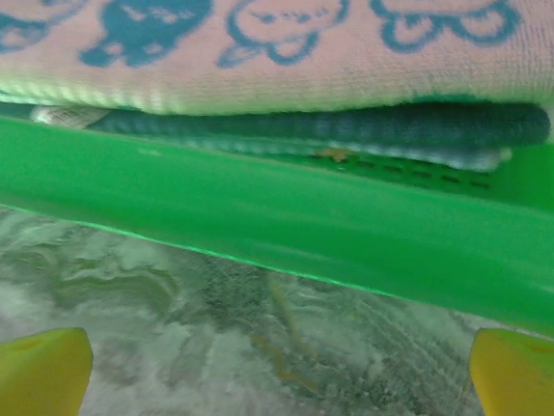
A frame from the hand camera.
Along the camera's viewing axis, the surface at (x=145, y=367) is 5.2 inches out.
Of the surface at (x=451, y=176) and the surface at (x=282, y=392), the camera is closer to the surface at (x=282, y=392).
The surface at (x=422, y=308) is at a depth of 5.3 inches.
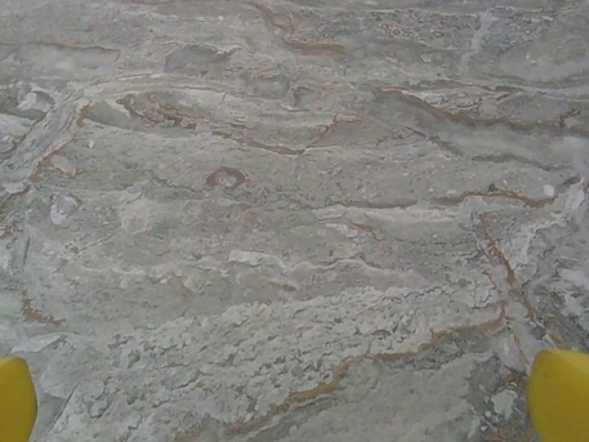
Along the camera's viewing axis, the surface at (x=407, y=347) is 6.3 inches out.
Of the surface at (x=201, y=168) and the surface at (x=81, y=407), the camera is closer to the surface at (x=81, y=407).
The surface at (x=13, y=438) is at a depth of 3.5 inches.
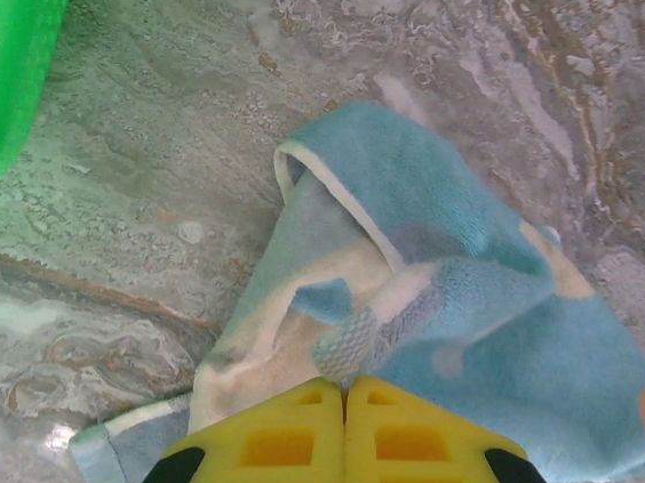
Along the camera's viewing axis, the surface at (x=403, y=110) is 8.3 inches out.
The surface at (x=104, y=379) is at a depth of 8.0 inches.
